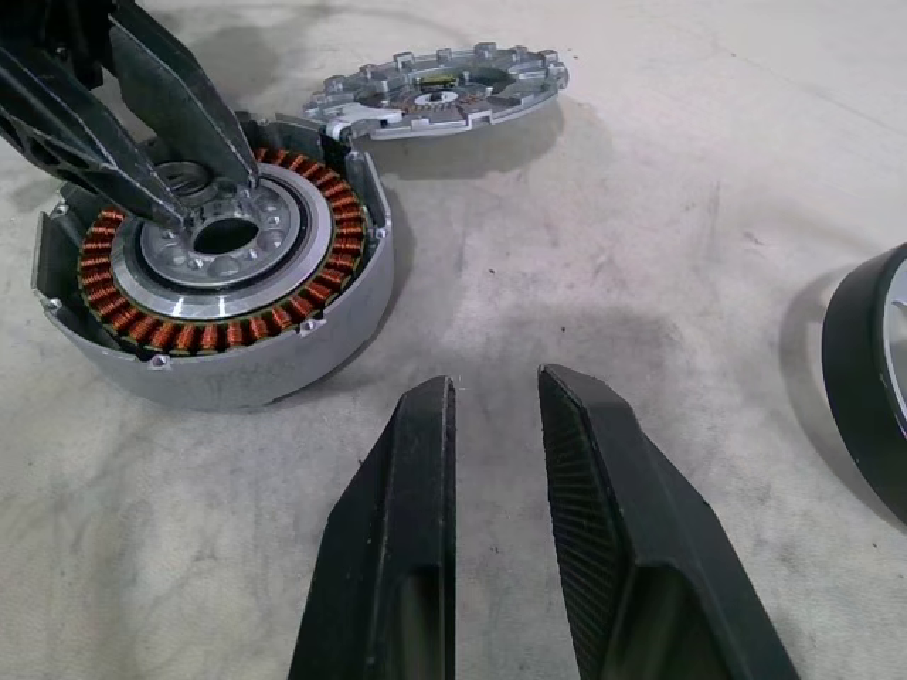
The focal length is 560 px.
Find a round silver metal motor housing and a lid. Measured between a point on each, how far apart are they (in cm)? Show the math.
Round silver metal motor housing: at (247, 376), depth ≈ 13.0 cm
Lid: at (448, 91), depth ≈ 19.4 cm
Offset across the image ≈ 10.7 cm
Depth offset = 19.4 − 13.0 = 6.4 cm
Total distance = √(offset across the image² + depth offset²) = √(10.7² + 6.4²) = 12.5 cm
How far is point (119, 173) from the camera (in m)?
0.128
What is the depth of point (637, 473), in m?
0.067
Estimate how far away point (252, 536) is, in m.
0.129
